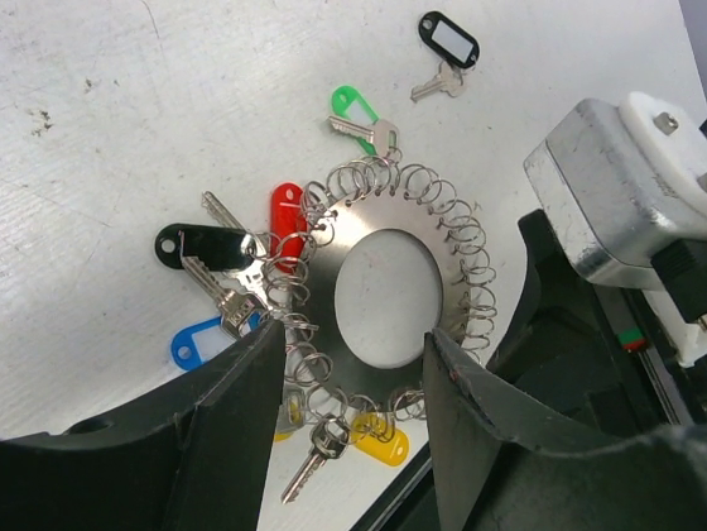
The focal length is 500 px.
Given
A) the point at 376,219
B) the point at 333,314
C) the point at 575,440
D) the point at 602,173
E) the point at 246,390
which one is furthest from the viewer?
the point at 376,219

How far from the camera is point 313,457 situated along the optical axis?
0.911ft

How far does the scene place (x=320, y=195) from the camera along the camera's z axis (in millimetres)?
288

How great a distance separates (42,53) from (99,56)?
22mm

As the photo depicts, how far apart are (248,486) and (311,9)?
26.6 cm

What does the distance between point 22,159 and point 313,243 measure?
0.452 ft

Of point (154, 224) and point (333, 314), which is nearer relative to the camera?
point (154, 224)

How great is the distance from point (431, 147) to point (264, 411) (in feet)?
0.826

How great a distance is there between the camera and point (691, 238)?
126 mm

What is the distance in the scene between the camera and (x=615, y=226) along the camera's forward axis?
12.7 centimetres

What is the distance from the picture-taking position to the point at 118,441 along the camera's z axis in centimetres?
6.3

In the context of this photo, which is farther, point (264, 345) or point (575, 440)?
point (264, 345)

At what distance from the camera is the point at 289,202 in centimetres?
27.3

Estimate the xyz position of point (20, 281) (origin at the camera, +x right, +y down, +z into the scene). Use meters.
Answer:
(-0.138, 0.007, 0.209)

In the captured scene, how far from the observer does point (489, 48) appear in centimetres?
37.1

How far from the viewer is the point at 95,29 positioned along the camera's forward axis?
0.748 feet

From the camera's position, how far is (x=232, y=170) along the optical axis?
0.260 metres

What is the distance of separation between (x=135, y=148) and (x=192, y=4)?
81 millimetres

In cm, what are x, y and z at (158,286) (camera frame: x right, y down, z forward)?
(-9.3, 1.0, 23.8)

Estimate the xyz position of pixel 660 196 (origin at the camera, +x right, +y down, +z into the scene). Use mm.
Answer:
(79, -18, 125)

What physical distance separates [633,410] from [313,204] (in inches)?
7.38

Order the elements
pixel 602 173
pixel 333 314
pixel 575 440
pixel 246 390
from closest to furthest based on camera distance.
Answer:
pixel 575 440, pixel 246 390, pixel 602 173, pixel 333 314

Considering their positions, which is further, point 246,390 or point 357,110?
point 357,110
